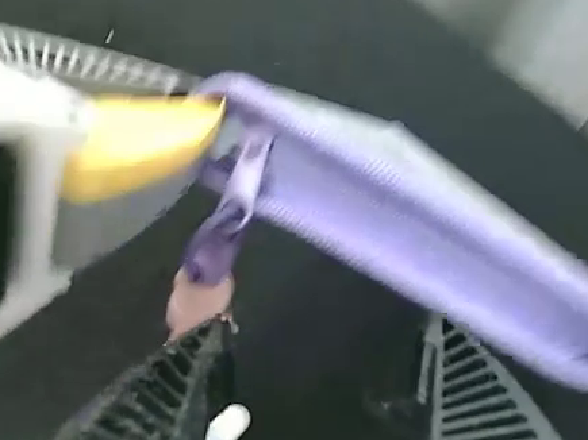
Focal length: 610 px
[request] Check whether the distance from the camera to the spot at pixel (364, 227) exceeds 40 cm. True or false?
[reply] false
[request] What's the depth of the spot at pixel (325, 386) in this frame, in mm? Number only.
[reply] 263
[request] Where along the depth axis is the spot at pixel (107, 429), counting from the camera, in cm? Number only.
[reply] 9.6
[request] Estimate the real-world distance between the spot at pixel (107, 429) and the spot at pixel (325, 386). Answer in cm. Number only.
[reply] 17.8
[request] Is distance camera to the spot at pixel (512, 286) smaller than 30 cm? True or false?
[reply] true
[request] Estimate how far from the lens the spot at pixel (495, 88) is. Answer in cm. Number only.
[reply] 44.4
